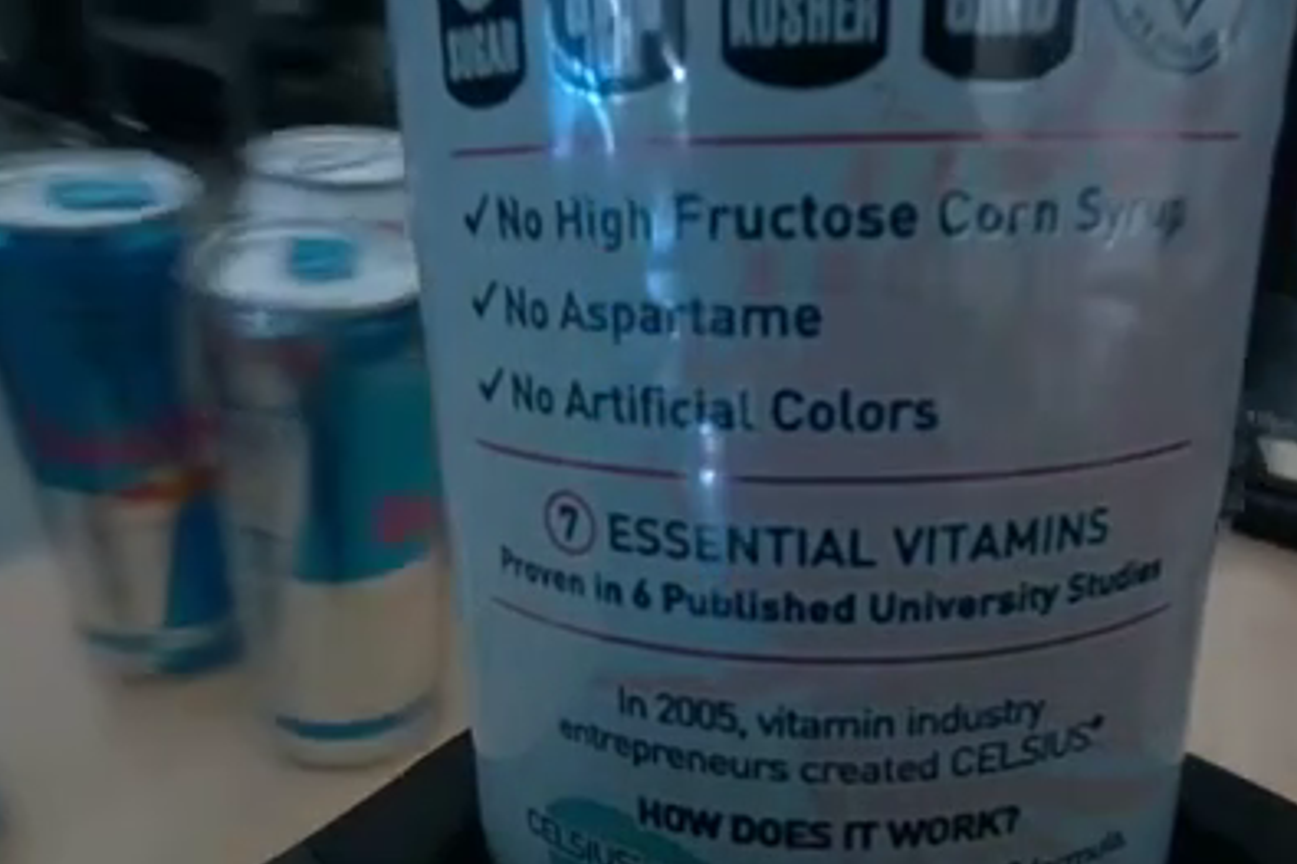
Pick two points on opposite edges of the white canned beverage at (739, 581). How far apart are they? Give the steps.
True size ≈ 4.8 cm
Opposite edges: (461, 581), (1206, 581)
Size in pixels = 1206 − 461 = 745 px
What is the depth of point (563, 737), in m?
0.067
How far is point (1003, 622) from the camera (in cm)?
6.0
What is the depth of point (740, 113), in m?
0.051
